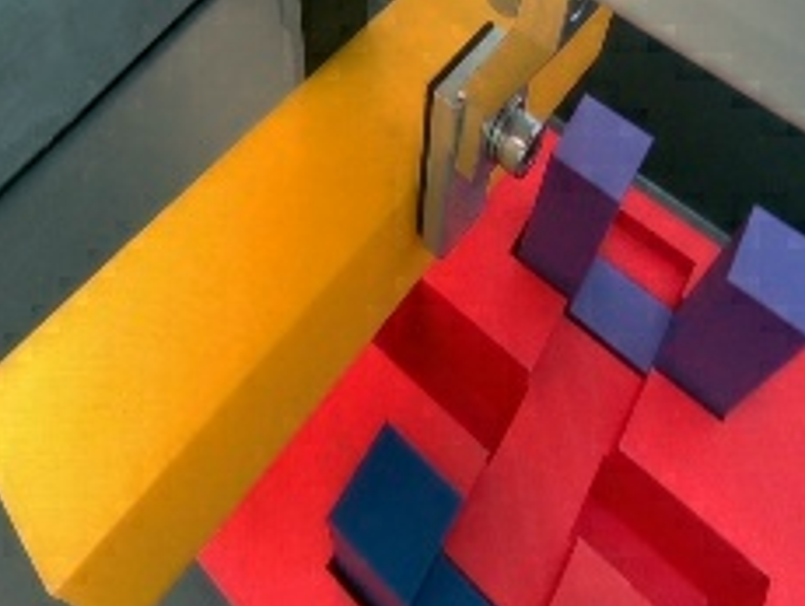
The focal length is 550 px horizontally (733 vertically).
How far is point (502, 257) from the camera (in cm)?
26.2
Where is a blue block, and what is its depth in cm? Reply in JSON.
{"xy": [390, 523], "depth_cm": 16.3}
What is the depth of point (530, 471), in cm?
23.2
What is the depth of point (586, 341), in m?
0.25
